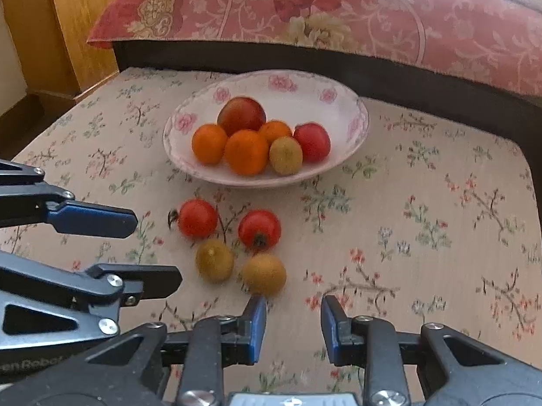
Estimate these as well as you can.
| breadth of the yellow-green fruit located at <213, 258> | 2.4 cm |
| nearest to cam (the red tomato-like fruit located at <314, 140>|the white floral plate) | the red tomato-like fruit |
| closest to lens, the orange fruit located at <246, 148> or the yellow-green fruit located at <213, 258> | the yellow-green fruit |
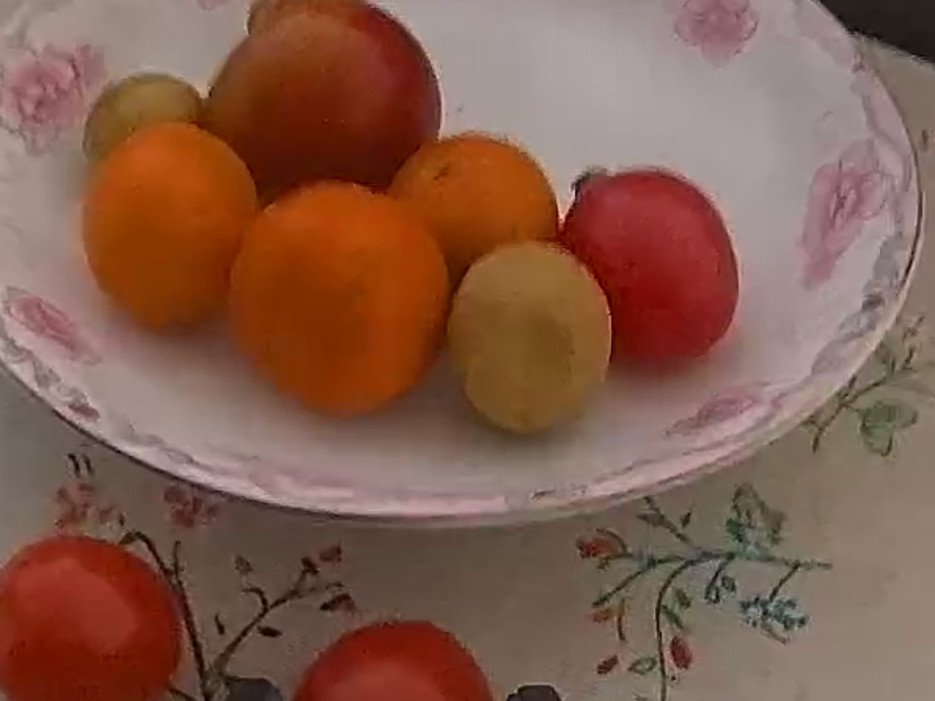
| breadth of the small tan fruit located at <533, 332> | 2.5 cm |
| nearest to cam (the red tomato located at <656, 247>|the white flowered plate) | the red tomato |
